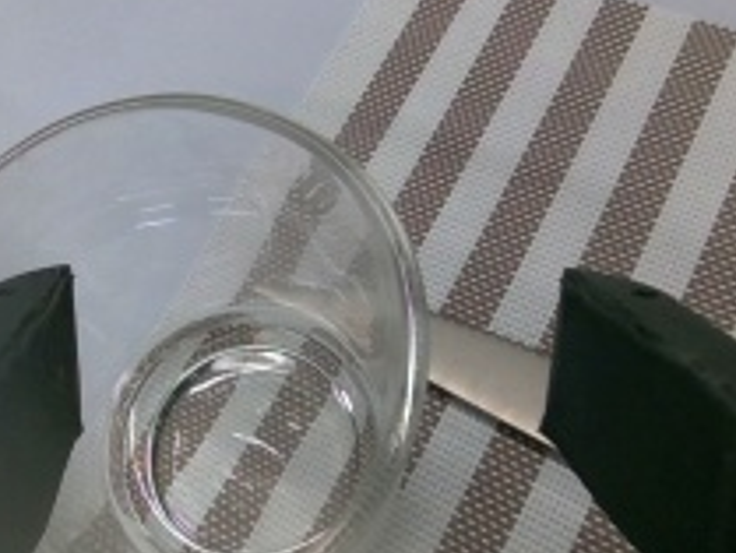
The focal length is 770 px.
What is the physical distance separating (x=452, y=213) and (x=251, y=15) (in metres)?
0.089

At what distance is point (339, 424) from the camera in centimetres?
17.3

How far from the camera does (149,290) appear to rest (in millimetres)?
189

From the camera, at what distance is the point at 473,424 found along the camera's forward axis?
0.172 metres

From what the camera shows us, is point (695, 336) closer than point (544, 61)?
Yes

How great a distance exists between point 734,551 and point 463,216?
0.407 ft

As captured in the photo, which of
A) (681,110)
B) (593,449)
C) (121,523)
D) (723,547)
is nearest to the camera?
(723,547)

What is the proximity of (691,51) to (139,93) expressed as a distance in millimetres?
148

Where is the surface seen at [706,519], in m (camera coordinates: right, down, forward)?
(0.031, 0.023, 0.077)

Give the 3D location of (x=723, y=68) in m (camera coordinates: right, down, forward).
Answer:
(0.087, -0.052, 0.204)

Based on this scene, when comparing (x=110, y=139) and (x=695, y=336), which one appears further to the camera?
(x=110, y=139)

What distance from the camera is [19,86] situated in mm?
221

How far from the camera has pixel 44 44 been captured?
22.7 centimetres

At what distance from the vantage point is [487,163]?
19.8 cm

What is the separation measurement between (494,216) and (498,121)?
2.8 centimetres

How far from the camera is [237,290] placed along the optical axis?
7.39 inches

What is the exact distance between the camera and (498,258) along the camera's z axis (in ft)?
0.614

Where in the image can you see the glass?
[163,378]
